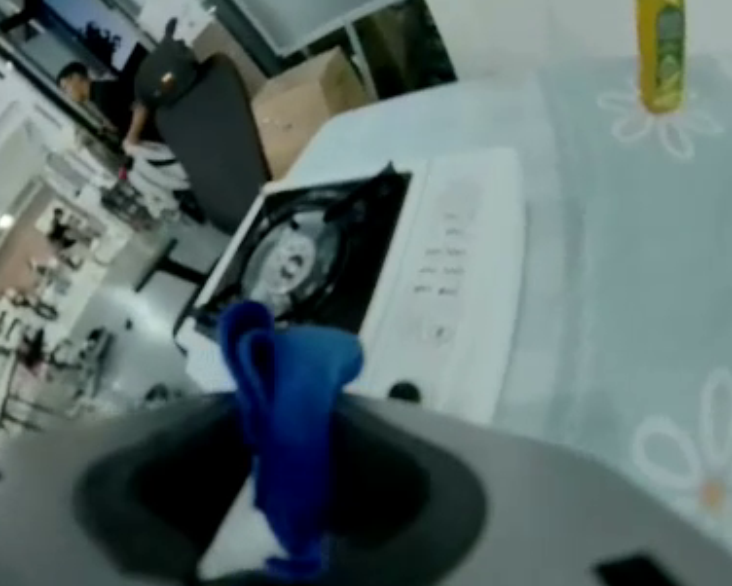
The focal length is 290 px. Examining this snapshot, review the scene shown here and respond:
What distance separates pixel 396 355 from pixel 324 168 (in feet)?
1.33

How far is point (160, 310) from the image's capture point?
194.2cm

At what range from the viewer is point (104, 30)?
99.1 centimetres

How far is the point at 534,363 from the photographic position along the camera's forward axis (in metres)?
0.23

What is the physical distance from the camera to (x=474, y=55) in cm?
78.2

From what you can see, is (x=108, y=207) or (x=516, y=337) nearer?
(x=516, y=337)

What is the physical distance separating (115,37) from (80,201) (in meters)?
2.96

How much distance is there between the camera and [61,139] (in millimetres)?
1991

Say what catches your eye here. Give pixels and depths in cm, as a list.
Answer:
- crumpled bright-blue cloth (292, 384): 9.5 cm

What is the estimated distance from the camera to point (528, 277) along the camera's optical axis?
260mm

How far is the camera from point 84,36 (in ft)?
3.32

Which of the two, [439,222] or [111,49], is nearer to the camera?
[439,222]

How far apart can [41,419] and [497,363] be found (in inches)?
163.60

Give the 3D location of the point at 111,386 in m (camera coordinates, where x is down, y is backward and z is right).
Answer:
(0.819, -1.713, -1.886)

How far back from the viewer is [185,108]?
1.987ft

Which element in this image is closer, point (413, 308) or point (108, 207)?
point (413, 308)

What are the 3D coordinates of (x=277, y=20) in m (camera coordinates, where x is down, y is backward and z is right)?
(-1.362, -1.053, -0.360)

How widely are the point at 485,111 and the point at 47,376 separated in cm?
486.0
